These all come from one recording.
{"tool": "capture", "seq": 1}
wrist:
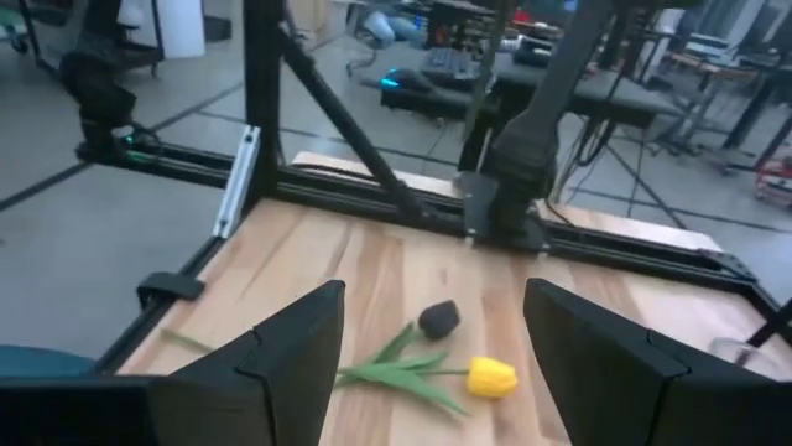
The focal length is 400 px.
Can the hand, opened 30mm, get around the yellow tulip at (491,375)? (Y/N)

N

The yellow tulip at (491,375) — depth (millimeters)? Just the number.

356

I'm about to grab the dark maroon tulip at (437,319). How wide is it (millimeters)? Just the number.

44

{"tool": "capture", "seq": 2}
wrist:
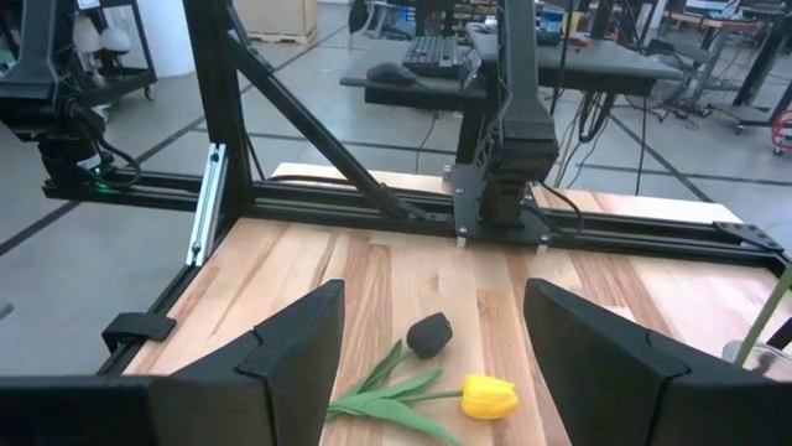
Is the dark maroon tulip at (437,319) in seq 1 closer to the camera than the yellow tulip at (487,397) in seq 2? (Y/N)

N

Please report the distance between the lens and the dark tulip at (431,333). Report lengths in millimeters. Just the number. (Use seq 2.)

372

